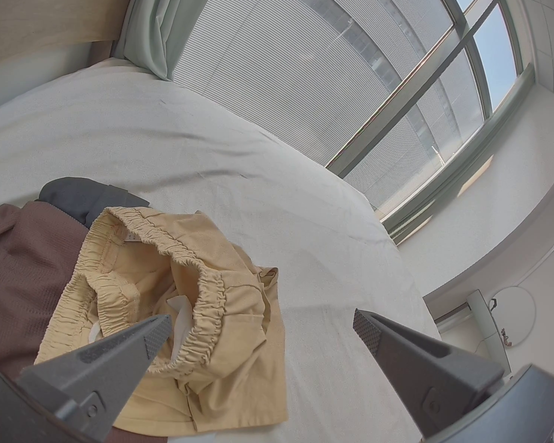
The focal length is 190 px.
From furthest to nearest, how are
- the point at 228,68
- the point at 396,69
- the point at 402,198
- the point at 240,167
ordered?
the point at 402,198
the point at 396,69
the point at 228,68
the point at 240,167

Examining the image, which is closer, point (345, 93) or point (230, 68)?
point (230, 68)

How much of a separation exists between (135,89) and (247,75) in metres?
0.66

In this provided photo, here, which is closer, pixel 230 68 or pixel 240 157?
pixel 240 157

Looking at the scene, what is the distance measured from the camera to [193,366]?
11.0 centimetres

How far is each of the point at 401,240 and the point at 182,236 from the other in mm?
2355

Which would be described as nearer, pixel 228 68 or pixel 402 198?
pixel 228 68

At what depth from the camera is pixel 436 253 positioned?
1.67m

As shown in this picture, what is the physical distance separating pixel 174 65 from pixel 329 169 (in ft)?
4.21

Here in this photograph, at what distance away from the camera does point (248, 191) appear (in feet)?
1.67

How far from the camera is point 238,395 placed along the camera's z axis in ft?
0.60

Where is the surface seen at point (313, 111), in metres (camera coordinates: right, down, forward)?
(0.249, -0.725, 1.175)

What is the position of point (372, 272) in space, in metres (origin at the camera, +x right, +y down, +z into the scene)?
(0.365, 0.194, 0.692)

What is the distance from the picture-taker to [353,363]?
1.155ft

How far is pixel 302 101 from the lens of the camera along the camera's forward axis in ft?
3.64

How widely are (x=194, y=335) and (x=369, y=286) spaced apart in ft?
2.07

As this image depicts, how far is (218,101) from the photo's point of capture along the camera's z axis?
98.5 centimetres

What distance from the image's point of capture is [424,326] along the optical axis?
0.73 meters

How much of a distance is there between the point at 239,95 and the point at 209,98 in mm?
175

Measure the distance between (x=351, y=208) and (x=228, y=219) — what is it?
0.86m

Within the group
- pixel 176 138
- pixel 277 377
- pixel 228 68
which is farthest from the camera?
pixel 228 68

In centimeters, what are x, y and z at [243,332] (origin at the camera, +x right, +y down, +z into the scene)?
(-2.6, 9.2, 14.7)

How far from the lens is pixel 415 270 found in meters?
1.79
